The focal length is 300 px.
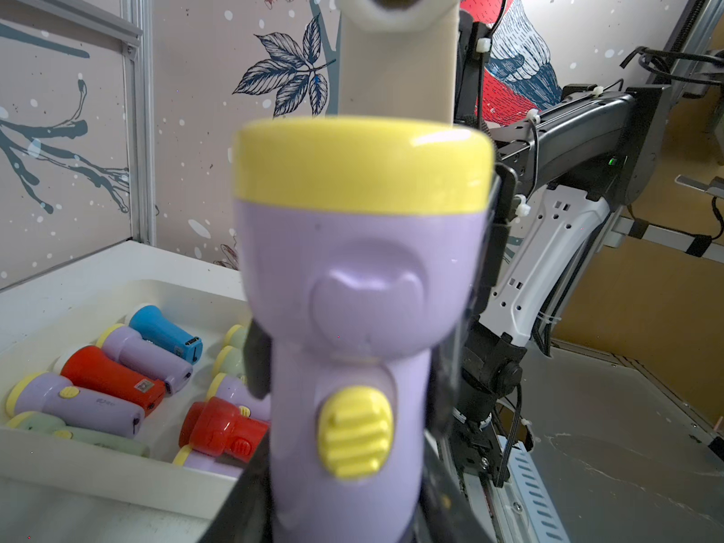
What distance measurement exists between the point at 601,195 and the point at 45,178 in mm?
863

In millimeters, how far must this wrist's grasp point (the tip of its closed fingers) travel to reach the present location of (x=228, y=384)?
319

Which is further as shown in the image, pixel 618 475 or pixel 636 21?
pixel 636 21

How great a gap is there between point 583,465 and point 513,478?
0.447ft

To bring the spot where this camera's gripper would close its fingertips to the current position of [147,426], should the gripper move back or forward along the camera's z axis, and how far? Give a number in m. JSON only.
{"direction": "forward", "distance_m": 0.239}

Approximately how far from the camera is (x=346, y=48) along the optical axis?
7.0 cm

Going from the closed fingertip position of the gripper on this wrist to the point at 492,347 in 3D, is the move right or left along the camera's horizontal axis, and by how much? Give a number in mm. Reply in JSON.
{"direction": "right", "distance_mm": 175}

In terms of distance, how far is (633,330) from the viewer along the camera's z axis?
78.3cm

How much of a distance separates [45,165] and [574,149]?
2.626 ft

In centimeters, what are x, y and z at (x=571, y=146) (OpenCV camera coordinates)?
(19.5, -11.0, 30.0)

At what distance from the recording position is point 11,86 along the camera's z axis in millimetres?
432

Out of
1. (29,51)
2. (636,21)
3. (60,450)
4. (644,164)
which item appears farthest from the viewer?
(636,21)

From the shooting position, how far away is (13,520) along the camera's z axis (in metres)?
0.24

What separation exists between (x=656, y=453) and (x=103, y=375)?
2.682 feet

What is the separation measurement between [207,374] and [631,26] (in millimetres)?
881

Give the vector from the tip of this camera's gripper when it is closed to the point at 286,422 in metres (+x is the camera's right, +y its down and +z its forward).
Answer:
(-0.007, -0.023, -0.041)

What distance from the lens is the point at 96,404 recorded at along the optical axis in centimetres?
29.9

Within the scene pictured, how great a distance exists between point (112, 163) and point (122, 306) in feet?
1.33

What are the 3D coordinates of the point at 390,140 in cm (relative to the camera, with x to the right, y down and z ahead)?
(0.4, -1.6, 4.0)

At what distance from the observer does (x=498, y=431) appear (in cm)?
46.1

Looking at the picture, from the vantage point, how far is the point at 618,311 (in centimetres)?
77.3

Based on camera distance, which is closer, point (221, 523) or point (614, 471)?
point (221, 523)

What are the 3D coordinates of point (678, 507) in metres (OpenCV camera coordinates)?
(0.424, 0.299, 0.449)

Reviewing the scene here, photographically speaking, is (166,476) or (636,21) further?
(636,21)

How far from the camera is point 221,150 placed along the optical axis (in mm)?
678

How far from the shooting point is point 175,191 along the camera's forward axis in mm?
722

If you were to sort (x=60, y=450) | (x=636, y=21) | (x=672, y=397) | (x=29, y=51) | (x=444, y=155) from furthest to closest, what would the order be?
(x=672, y=397), (x=636, y=21), (x=29, y=51), (x=60, y=450), (x=444, y=155)
